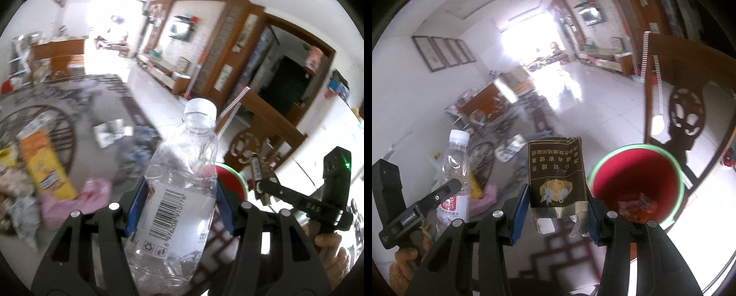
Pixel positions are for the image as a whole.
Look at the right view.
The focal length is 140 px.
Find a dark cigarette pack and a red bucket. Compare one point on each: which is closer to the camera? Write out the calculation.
Dark cigarette pack: at (557, 178), depth: about 10.5 cm
Red bucket: at (633, 178), depth: about 37.7 cm
Comparison: 10.5 < 37.7
Closer to the camera: dark cigarette pack
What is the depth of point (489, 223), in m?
0.067
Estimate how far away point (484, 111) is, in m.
0.799
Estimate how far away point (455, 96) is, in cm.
123.6
